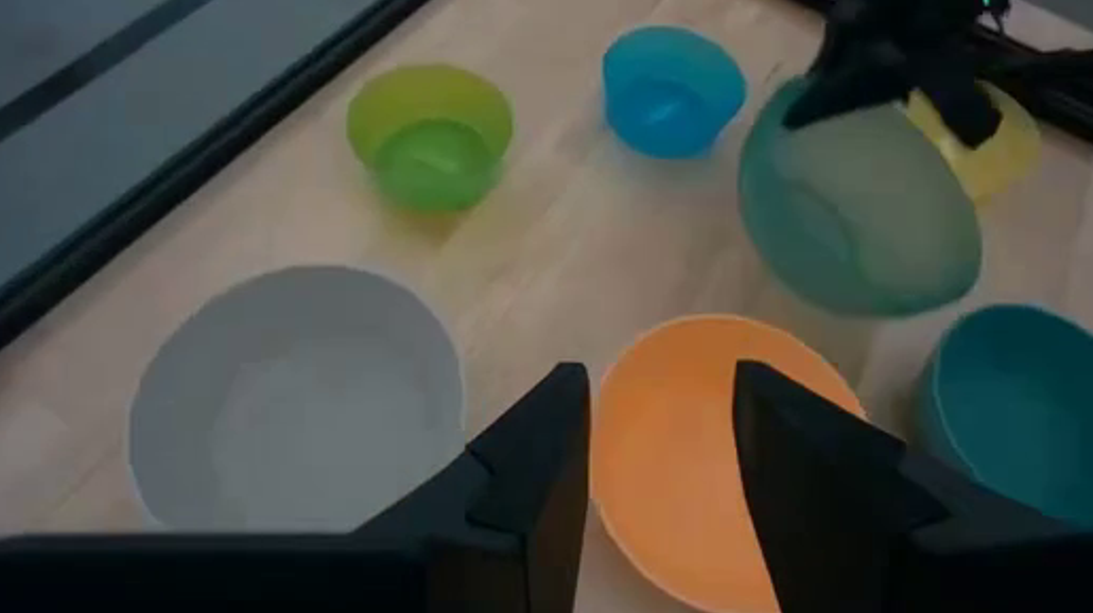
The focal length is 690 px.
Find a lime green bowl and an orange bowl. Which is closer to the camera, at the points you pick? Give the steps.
Lime green bowl: at (427, 113), depth ~ 54.6 cm
Orange bowl: at (669, 499), depth ~ 42.6 cm
Comparison: 42.6 < 54.6
Answer: orange bowl
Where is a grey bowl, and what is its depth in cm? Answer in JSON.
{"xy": [296, 414], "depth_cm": 42.1}
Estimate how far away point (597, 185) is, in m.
0.549
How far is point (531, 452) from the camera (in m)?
0.074
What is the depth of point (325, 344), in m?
0.443
